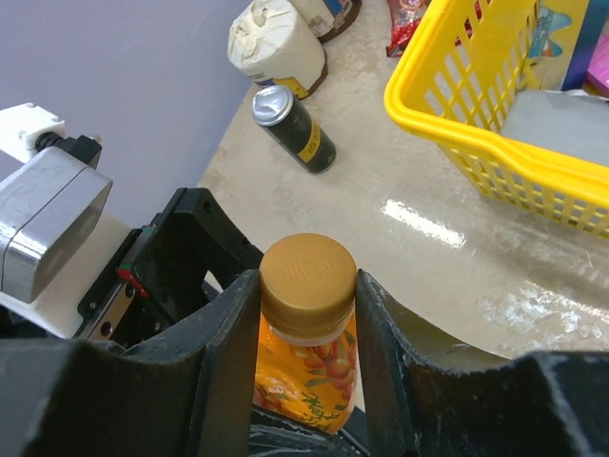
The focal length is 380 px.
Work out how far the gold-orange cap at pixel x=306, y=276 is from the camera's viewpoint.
Around 0.144 m.
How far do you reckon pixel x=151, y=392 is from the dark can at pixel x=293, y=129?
Best guess: 0.431 m.
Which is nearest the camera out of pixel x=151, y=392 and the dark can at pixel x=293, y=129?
Should be pixel x=151, y=392.
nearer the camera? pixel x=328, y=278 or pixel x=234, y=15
Closer: pixel x=328, y=278
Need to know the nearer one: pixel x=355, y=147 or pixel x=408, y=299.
Pixel x=408, y=299 is nearer the lens.
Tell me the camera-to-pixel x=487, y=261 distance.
The depth is 0.428 m.
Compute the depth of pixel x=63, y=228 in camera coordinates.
0.118 m, roughly.
